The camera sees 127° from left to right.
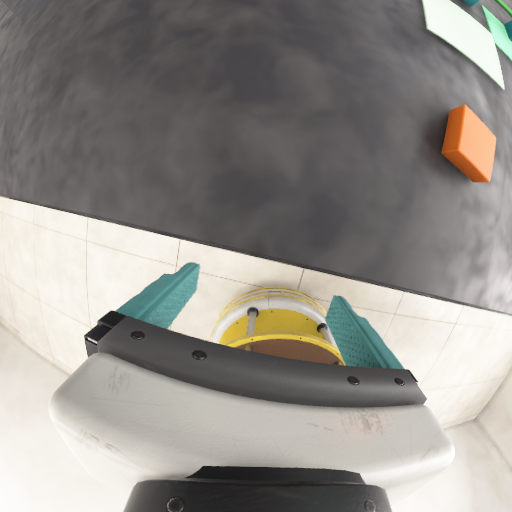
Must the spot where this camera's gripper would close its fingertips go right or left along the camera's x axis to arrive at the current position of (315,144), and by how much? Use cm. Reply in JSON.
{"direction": "right", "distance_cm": 3.8}

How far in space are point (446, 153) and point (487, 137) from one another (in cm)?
5.9

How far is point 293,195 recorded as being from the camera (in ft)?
0.547

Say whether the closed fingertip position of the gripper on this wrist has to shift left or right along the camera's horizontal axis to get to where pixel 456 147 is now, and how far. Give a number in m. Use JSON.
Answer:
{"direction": "right", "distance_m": 0.162}

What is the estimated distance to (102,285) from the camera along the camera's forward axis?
3.721 feet

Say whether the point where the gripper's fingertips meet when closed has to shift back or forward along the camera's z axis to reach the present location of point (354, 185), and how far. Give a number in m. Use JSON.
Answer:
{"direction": "back", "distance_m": 0.021}

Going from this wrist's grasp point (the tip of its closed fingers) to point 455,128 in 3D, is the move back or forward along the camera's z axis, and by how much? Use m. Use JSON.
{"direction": "back", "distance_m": 0.056}

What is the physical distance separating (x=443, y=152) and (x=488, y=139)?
61 mm

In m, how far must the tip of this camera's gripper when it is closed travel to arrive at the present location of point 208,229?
0.068

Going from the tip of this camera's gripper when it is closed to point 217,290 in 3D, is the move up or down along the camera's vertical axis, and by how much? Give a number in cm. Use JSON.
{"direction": "down", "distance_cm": 13.7}

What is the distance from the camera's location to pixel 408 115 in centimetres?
14.3

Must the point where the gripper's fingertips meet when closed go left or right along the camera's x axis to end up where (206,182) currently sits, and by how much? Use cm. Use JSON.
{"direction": "left", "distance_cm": 4.5}

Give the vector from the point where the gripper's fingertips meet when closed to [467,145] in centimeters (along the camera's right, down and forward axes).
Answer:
(17.5, -12.6, -6.1)

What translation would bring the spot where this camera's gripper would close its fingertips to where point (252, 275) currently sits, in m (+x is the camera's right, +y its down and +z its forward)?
(-0.024, 0.061, 0.893)

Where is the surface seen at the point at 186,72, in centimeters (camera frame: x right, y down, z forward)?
(-5.8, -15.4, 14.4)

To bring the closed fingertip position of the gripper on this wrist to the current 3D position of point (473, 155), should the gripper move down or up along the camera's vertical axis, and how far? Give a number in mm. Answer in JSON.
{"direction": "up", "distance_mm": 119}

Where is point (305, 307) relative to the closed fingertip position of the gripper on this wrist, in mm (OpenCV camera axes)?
(192, 177, 713)

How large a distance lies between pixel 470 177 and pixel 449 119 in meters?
0.060

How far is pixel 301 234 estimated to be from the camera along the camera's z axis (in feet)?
0.568

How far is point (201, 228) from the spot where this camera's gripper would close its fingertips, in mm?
72
